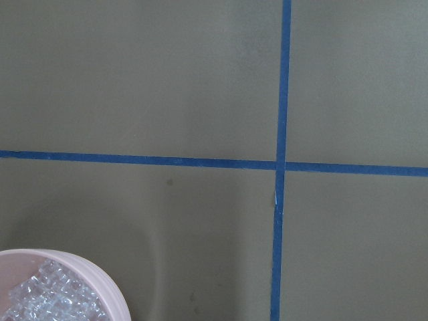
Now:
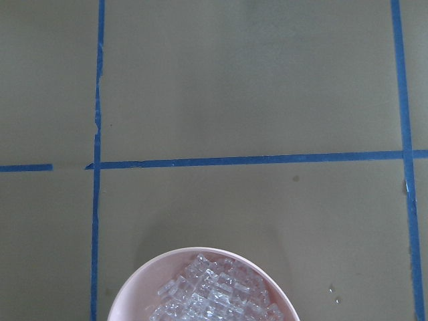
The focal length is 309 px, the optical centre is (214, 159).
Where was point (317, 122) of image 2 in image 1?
[196, 125]
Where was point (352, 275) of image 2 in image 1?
[213, 285]
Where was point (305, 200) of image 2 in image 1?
[176, 205]
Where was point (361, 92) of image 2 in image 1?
[242, 98]
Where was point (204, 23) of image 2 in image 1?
[97, 10]
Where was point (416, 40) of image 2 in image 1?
[302, 49]
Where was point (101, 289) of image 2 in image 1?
out of view
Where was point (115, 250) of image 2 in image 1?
out of view
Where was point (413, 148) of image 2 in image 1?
[286, 160]
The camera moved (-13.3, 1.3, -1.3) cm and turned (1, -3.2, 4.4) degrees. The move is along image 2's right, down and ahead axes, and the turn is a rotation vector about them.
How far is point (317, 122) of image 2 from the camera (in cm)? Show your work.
Match in image 1: (196, 125)
Lens distortion: small
Corrected for the turn = (196, 125) rotated by (-1, 3.2, -4.4) degrees = (211, 131)
Disparity in x = 211 - 317 = -106 px
Pixels from centre = 211 - 214 = -3 px
Depth = (focal length * move right - pixels from centre * move ahead) / disparity = (309 * (-13.3) - (-3) * (-1.3)) / (-106) = (-4109.7 - 3.9) / (-106) = -4113.6 / (-106) = 38.8 cm
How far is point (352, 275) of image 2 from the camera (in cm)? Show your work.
Match in image 1: (213, 285)
Lens distortion: small
Corrected for the turn = (213, 285) rotated by (-1, 3.2, -4.4) degrees = (240, 291)
Disparity in x = 240 - 352 = -112 px
Pixels from centre = 240 - 214 = 26 px
Depth = (focal length * move right - pixels from centre * move ahead) / disparity = (309 * (-13.3) - 26 * (-1.3)) / (-112) = (-4109.7 - (-33.8)) / (-112) = -4075.9 / (-112) = 36.4 cm
